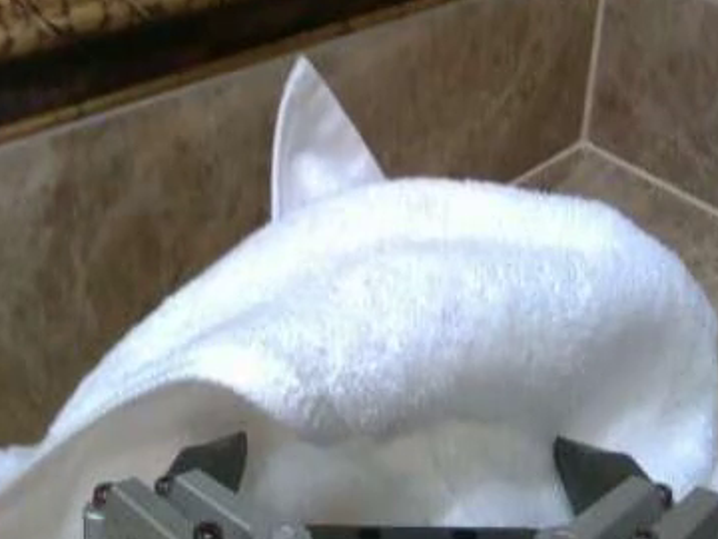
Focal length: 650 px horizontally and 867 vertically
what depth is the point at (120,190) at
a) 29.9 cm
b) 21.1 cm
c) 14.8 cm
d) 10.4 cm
a)
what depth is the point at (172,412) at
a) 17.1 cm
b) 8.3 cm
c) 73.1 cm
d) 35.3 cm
a)
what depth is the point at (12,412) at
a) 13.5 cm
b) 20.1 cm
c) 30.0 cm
c)
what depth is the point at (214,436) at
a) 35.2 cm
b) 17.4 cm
b)
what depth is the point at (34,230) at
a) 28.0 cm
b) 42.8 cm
a)
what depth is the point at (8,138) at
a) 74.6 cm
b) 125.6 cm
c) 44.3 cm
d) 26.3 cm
d)
